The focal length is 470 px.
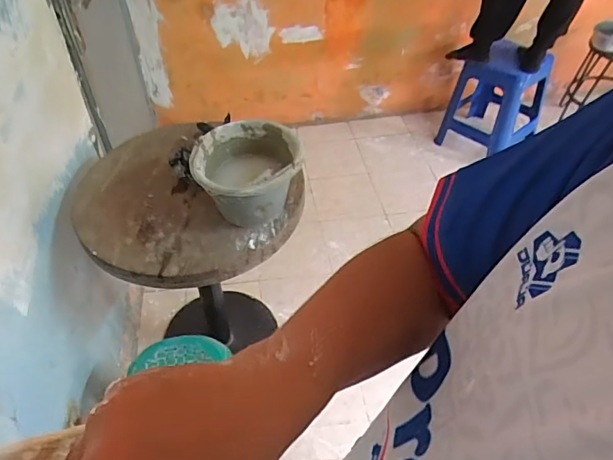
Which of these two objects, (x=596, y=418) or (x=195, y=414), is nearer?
(x=596, y=418)

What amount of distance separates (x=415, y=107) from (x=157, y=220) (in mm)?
2015

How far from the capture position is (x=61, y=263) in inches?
47.75

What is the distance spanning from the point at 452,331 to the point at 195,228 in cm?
85.1

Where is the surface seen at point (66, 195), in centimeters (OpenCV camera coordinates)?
(-69.9, -10.1, 128.7)

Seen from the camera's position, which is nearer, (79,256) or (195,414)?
(195,414)

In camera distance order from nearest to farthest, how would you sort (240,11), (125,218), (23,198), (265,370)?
(265,370), (23,198), (125,218), (240,11)

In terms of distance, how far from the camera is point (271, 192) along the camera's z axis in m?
0.993

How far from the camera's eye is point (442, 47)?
91.95 inches

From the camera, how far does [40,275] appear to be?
3.427 ft

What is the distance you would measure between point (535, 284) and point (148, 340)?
1707mm

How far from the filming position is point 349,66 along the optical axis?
2448 millimetres

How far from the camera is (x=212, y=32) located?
2.572 metres

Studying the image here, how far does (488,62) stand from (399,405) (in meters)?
2.176

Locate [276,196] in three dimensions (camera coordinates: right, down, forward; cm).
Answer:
(-6.9, -7.4, 101.5)

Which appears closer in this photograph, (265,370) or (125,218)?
(265,370)

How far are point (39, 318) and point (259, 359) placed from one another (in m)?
0.961

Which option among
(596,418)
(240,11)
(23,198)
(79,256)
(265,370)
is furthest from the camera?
(240,11)

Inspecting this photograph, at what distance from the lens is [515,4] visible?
2039mm

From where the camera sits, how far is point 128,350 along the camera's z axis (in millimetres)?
1643

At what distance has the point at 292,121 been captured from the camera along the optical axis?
9.075 ft

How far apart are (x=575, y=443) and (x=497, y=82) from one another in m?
2.438

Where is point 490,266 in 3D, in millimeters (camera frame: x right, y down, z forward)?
(111, 22, 306)
